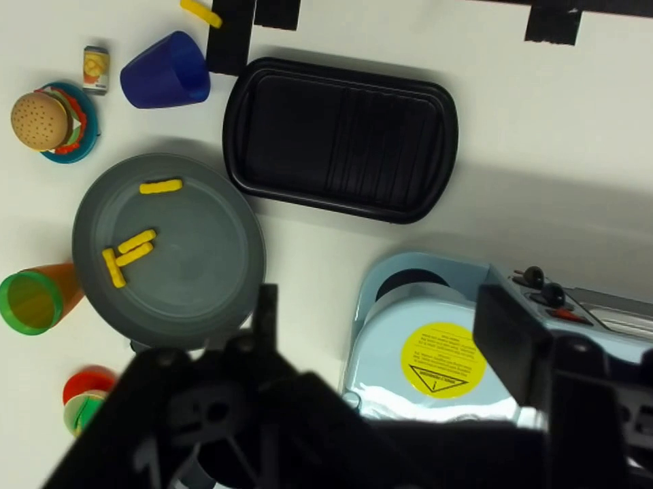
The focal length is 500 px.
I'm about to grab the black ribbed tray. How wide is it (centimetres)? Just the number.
15.5
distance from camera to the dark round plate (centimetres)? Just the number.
64.2
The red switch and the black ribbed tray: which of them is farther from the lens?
black ribbed tray
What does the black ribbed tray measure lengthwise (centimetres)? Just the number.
26.3
